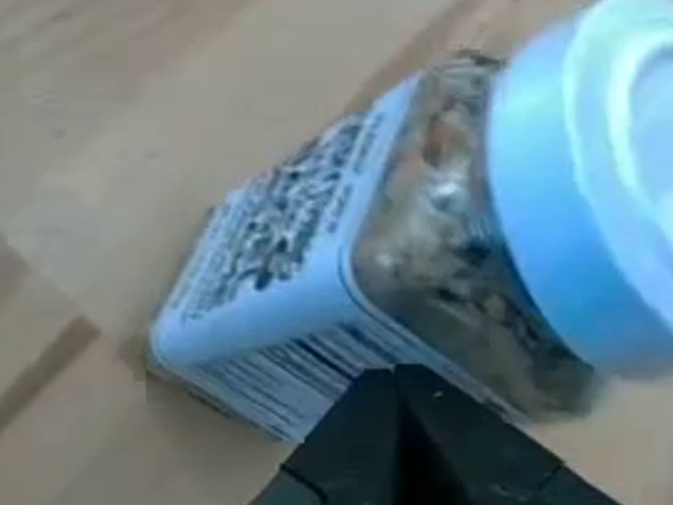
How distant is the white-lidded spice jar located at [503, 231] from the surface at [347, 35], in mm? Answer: approx. 141 millimetres
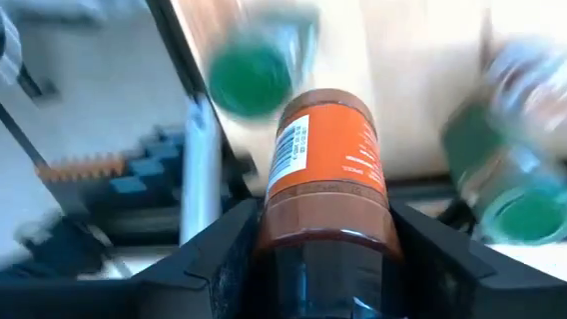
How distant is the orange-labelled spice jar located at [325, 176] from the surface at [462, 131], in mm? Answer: approx. 182 millimetres
